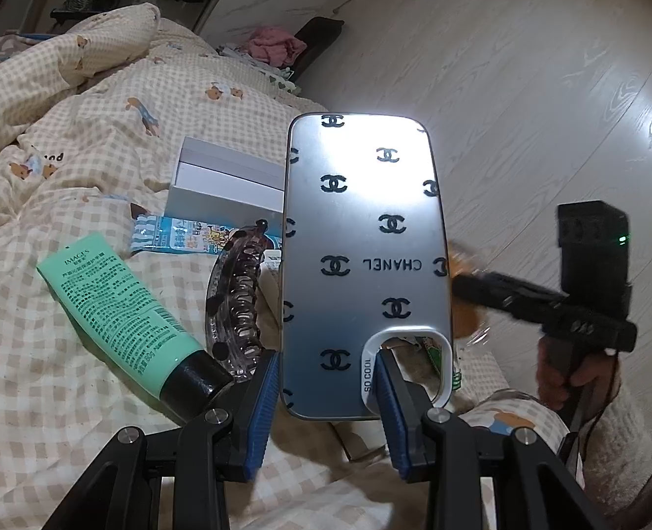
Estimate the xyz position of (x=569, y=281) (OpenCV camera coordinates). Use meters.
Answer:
(0.207, 0.010, 0.196)

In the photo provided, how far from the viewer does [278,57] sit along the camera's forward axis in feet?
4.503

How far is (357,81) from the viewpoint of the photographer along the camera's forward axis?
1.226 metres

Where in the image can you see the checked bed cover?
[39, 439]

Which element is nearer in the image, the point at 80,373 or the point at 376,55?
the point at 80,373

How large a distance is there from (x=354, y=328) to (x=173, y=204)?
0.178m

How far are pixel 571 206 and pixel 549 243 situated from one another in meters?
0.539

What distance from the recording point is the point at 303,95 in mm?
1558

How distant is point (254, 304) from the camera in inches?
7.00

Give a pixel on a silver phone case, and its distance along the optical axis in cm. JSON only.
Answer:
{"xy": [363, 266], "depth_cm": 12.6}

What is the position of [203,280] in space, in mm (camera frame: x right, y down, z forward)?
(-79, 9, 184)

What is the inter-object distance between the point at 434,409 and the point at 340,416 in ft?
0.152

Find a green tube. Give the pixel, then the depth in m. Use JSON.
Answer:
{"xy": [122, 316], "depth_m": 0.120}

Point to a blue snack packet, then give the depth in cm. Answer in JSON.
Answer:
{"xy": [186, 237], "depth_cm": 20.7}

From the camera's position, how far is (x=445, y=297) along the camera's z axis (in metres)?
0.121

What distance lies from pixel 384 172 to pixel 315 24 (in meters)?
2.013

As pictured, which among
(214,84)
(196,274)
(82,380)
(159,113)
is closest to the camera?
(82,380)

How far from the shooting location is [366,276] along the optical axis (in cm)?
12.5

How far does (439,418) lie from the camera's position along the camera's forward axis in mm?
73

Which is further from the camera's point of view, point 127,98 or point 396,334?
point 127,98

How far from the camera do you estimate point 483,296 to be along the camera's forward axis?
0.173m
